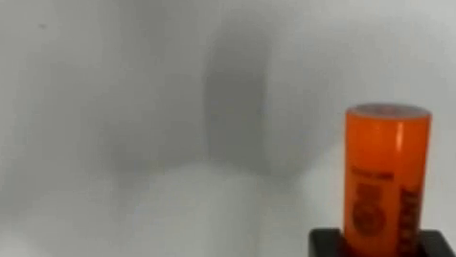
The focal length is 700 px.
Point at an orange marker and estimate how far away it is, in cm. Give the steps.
Pixel: (384, 175)
Endpoints: (343, 231), (416, 238)
Apparent size = √((416 - 343)² + (238 - 231)²) = 73 px
Real size ≈ 1.6 cm
Depth = focal length · real size / apparent size = 700 · 1.6 / 73 = 15.3 cm
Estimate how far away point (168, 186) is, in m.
0.226
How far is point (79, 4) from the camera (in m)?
0.203
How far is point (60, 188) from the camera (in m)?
0.221
